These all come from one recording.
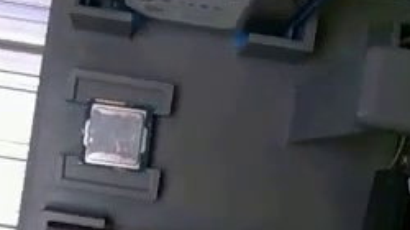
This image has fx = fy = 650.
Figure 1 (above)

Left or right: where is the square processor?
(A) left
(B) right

(A)

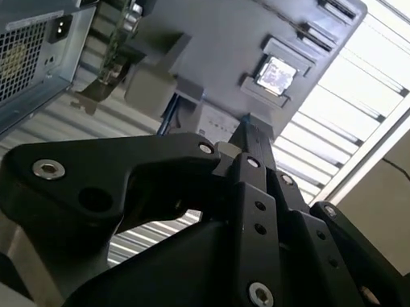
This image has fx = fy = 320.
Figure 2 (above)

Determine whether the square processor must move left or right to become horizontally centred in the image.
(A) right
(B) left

(B)

